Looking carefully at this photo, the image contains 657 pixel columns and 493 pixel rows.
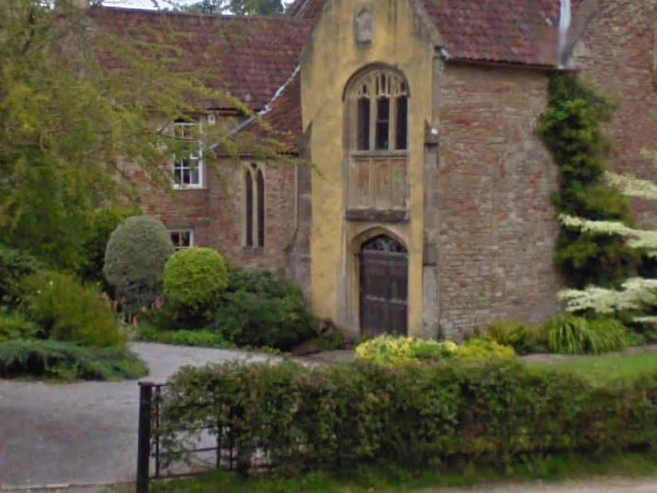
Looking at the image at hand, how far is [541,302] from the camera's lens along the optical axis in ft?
94.4

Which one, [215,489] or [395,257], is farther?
[395,257]

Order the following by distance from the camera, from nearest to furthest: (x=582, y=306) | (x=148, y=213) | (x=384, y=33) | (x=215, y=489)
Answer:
(x=215, y=489) < (x=582, y=306) < (x=384, y=33) < (x=148, y=213)

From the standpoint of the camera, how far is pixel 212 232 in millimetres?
36645

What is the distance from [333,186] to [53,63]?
1313 centimetres

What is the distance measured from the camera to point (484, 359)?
17224 mm

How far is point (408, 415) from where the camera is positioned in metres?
16.3

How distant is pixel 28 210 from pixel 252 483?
186 inches

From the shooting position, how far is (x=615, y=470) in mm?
17495

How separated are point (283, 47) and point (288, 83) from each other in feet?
9.23

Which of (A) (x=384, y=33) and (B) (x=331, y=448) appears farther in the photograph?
(A) (x=384, y=33)

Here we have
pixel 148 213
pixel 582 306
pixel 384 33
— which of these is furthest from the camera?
pixel 148 213

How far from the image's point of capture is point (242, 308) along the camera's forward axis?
30.6 m

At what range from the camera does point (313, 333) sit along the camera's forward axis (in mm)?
30698

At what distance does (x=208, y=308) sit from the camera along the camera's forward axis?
3195cm

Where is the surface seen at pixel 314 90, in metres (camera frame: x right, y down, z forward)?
(-0.33, -3.67, 30.47)

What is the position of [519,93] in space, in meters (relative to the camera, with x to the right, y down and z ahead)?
(4.18, -3.35, 28.36)

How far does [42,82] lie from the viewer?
16.9 metres

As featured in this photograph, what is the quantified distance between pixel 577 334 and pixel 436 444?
1182 centimetres

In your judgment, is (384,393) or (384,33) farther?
(384,33)

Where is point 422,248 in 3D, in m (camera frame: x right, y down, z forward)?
(1.98, 0.03, 27.55)

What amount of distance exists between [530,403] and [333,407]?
2.76 metres

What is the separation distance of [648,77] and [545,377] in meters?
15.0
